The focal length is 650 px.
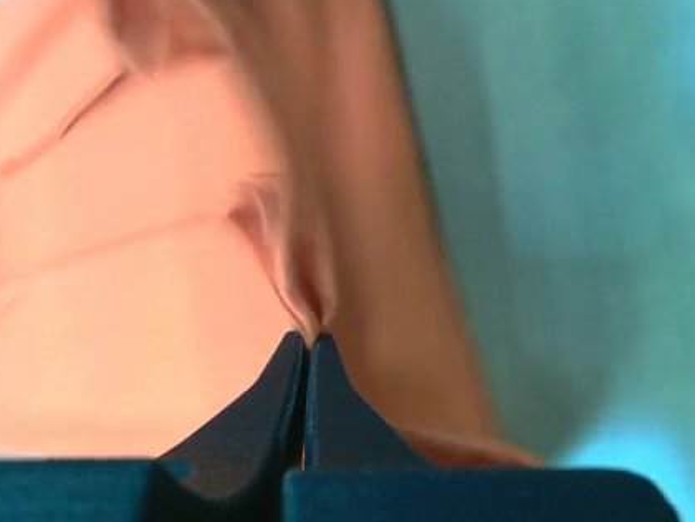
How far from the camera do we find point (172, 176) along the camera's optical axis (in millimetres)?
274

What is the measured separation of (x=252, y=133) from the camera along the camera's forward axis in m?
0.249

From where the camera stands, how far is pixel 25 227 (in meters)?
0.338

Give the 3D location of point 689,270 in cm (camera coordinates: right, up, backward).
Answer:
(9.1, -0.3, -17.2)

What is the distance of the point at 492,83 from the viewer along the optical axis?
0.198 metres

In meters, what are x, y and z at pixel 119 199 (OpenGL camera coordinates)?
(-0.104, 0.028, -0.295)

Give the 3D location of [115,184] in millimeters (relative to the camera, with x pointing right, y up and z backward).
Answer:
(-107, 35, -296)

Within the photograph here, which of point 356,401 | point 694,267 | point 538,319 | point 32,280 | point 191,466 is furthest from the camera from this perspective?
point 32,280

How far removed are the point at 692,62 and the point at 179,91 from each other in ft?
0.620

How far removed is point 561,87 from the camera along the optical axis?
0.187m

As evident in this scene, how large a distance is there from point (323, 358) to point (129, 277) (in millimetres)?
197

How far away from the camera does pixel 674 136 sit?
172mm

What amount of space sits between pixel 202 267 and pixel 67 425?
5.25 inches

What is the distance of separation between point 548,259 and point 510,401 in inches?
1.81

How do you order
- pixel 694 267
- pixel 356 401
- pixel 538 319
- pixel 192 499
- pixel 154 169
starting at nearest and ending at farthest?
1. pixel 192 499
2. pixel 356 401
3. pixel 694 267
4. pixel 538 319
5. pixel 154 169

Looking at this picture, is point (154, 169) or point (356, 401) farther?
point (154, 169)

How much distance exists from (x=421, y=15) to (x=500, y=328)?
103mm

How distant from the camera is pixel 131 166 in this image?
28.9 centimetres

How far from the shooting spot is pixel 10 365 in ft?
1.168

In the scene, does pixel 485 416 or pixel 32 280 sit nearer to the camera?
pixel 485 416

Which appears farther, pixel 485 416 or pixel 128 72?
pixel 128 72

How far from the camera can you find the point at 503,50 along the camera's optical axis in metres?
0.195

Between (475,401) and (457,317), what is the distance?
2.7 cm
